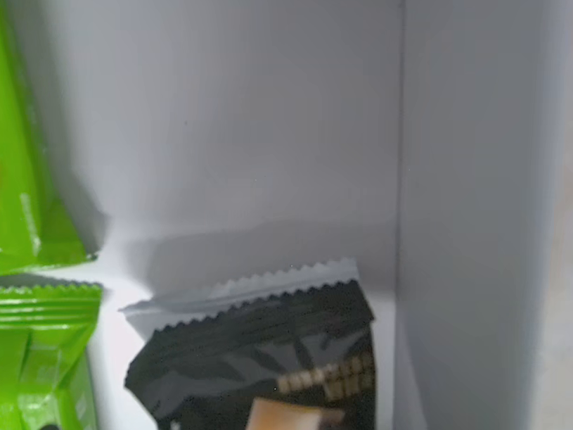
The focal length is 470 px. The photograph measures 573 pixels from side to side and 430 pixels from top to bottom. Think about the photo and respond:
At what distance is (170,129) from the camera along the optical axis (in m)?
0.106

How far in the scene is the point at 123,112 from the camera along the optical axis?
0.104m

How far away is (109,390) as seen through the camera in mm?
131

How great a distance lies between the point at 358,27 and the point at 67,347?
0.097 meters

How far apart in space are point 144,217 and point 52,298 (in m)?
0.030

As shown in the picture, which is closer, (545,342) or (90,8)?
(90,8)

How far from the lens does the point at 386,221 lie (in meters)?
0.119

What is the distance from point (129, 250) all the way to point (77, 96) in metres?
0.038

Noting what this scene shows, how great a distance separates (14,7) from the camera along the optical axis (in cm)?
9.3

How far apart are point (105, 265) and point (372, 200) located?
0.222 ft

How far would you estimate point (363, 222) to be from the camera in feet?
0.390

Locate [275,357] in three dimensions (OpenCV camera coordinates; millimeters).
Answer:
(-3, 25, 96)

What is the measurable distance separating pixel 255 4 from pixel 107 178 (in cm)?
5.2

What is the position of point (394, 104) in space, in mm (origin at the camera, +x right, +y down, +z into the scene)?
(23, -23, 109)

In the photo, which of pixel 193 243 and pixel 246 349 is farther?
pixel 193 243

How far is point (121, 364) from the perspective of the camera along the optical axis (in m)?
0.128

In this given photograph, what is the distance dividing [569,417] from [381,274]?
0.061 metres

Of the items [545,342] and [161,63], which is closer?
[161,63]

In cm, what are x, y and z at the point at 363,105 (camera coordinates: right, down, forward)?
(1.6, -2.3, 10.8)

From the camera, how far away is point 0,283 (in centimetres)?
10.9

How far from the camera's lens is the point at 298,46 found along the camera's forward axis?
0.336ft
